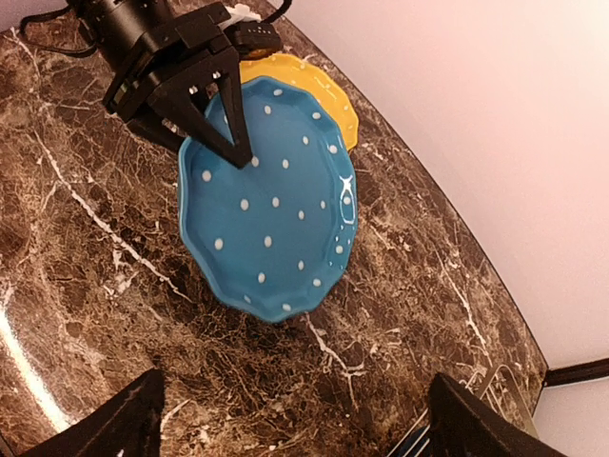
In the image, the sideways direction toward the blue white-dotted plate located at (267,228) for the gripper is left.
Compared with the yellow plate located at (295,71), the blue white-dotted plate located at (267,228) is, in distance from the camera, closer.
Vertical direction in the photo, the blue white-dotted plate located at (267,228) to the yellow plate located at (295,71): up.
